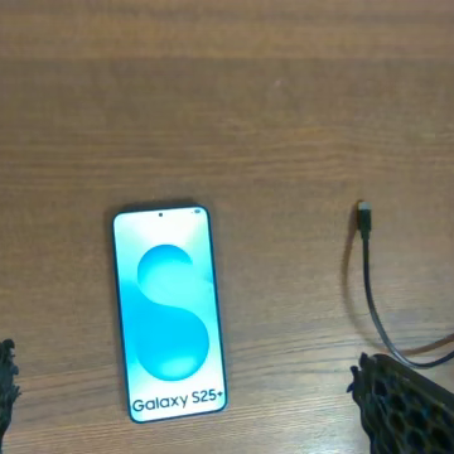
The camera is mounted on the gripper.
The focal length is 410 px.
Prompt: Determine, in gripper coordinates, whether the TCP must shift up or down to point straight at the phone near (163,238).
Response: down

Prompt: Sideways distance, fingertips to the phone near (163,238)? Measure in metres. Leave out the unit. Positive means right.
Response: -0.023

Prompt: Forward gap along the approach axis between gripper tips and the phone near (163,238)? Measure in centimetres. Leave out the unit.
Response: 20.6

